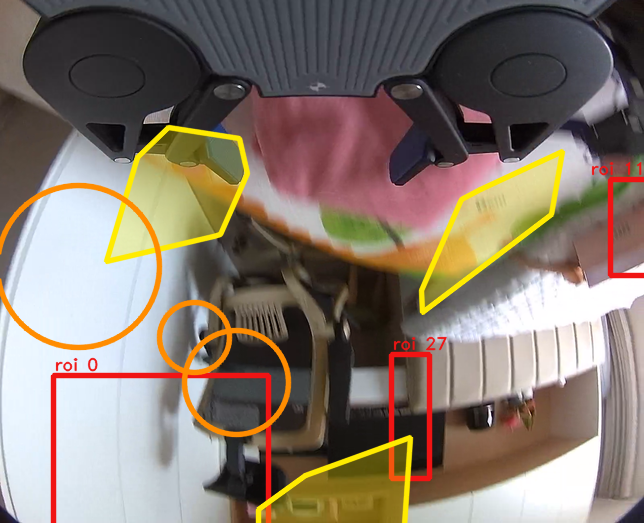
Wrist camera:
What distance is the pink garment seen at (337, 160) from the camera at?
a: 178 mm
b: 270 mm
a

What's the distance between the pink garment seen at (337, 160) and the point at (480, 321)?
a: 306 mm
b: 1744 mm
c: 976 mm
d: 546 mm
c

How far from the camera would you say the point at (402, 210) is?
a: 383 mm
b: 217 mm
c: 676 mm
b

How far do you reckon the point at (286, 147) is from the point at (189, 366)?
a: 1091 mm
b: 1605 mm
a

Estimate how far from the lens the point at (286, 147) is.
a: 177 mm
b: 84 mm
a

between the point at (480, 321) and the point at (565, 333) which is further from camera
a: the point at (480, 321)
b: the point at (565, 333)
b

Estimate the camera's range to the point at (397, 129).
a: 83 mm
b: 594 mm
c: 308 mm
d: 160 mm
d

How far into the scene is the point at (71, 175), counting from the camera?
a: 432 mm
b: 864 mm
a

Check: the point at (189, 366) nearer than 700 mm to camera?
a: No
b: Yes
a

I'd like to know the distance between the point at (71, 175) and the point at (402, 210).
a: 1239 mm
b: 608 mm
b

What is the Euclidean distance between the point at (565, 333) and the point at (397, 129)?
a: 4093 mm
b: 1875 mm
b

